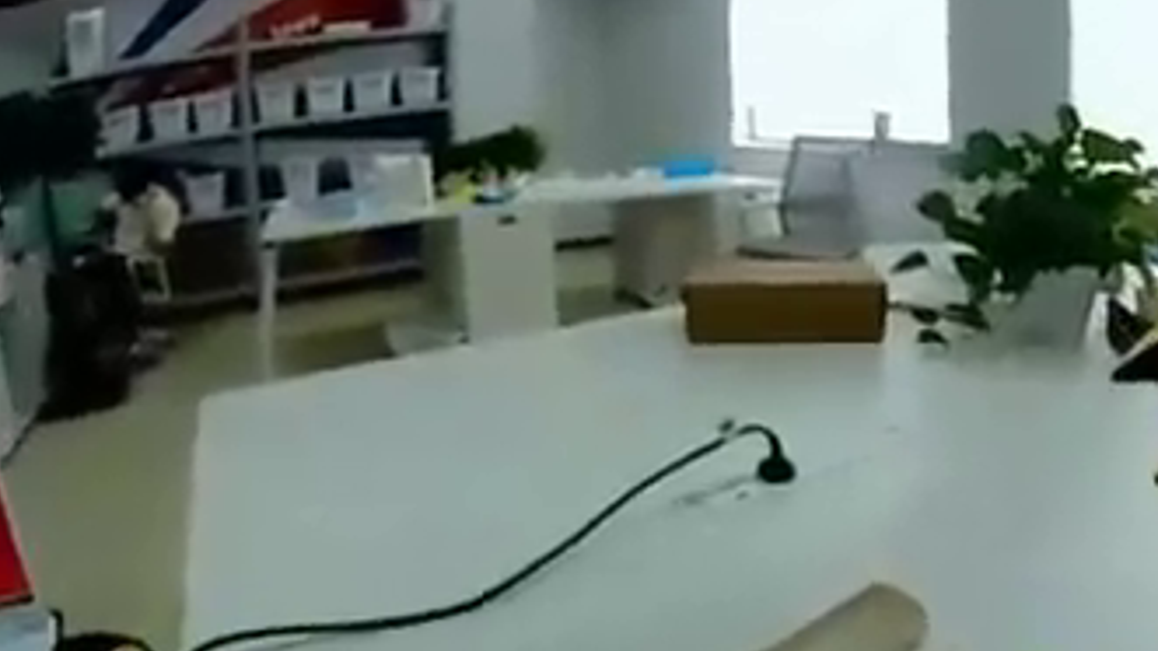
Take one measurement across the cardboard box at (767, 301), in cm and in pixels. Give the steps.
True span ≈ 30.2 cm
Edge pixels: (683, 301), (886, 301)
Apparent span = 886 - 683 = 203 px
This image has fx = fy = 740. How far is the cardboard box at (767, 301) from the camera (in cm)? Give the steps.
Distance from the camera = focal length × true span / apparent span = 740 × 30.2 / 203 = 110.1 cm
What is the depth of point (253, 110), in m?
4.48
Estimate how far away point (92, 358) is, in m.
3.01
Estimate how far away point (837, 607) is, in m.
0.47
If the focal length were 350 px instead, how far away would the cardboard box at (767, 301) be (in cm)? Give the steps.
Distance from the camera = focal length × true span / apparent span = 350 × 30.2 / 203 = 52.1 cm
